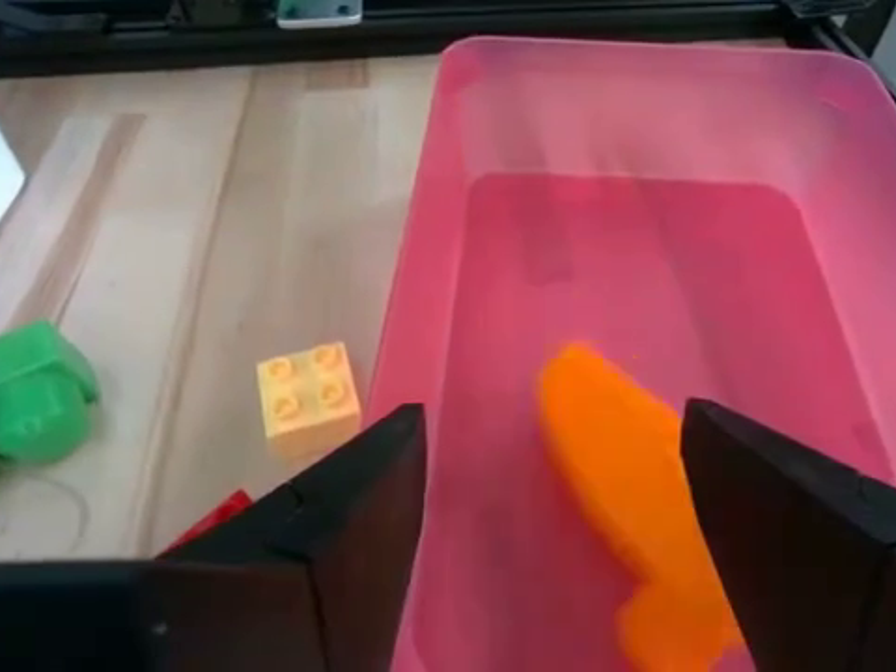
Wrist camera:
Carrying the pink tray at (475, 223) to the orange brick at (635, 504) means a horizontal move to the right in the frame.
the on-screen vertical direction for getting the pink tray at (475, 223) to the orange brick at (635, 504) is down
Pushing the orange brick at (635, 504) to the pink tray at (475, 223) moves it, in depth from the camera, farther
